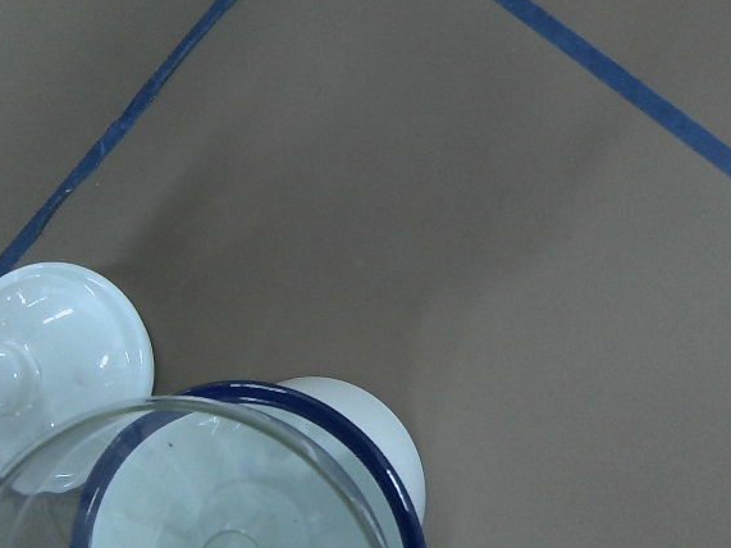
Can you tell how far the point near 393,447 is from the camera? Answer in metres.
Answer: 0.245 meters.
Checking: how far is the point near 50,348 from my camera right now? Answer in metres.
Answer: 0.276 meters.
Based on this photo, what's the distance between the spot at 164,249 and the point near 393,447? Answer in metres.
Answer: 0.147 meters.
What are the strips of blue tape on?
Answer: They are on the flat grey-brown surface.
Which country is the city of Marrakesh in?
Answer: Marrakesh is in Morocco.
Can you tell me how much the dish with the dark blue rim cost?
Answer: No, I can't tell its price from what I see.
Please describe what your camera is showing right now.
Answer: I see a plain grey-brown surface with two strips of blue tape running diagonally near the top. In the lower left are a glossy white round object, a pale round piece with a dark blue rim, and part of another white rounded object. A clear, curved transparent edge overlaps them at the bottom.
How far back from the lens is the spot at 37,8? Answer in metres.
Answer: 0.315 meters.
